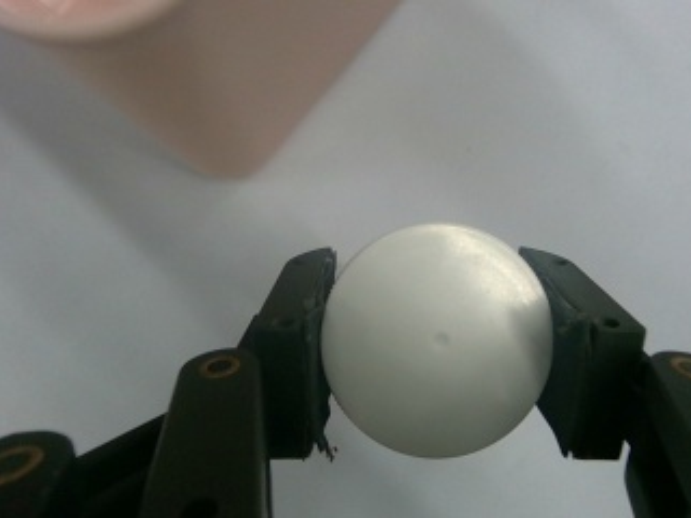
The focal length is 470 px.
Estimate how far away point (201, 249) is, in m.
0.204
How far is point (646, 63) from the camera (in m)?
0.230
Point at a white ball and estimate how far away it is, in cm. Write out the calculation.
Position in the image: (435, 339)
Edges: (437, 225), (437, 456)
Span in pixels = 456 - 225 = 231 px
True span ~ 4.1 cm
Depth = focal length * true span / span in pixels = 470 * 4.1 / 231 = 8.3 cm
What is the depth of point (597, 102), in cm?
22.6
